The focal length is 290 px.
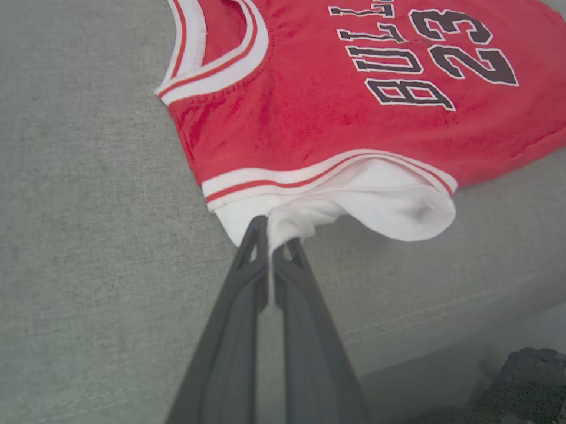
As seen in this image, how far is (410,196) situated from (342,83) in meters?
0.119

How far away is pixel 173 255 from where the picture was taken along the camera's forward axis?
0.162 metres

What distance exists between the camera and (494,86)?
245mm

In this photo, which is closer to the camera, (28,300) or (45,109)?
(28,300)

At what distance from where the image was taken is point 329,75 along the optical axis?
21.9cm

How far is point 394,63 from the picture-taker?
235 mm

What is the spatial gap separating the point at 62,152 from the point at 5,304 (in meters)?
0.087

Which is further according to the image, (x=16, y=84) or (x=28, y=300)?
(x=16, y=84)

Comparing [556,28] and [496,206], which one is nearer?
[496,206]

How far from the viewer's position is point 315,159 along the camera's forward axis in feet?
0.619

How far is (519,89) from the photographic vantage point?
0.247 meters

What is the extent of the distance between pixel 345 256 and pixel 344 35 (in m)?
0.190

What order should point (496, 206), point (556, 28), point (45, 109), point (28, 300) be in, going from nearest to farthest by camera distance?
1. point (28, 300)
2. point (45, 109)
3. point (496, 206)
4. point (556, 28)

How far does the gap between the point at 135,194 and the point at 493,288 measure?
24.4cm

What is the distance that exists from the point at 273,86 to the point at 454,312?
203 millimetres

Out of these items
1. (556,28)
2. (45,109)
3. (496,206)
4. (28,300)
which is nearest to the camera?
(28,300)

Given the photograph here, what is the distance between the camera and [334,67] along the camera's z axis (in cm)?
22.3

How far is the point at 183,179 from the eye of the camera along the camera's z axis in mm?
174

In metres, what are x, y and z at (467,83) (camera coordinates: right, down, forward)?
(0.161, -0.112, 0.241)

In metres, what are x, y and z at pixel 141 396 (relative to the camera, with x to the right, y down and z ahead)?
(-0.068, 0.089, 0.138)

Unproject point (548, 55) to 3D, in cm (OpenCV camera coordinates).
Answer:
(27.3, -16.1, 27.4)

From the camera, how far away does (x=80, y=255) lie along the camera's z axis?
0.153 meters

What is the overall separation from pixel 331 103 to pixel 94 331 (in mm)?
204
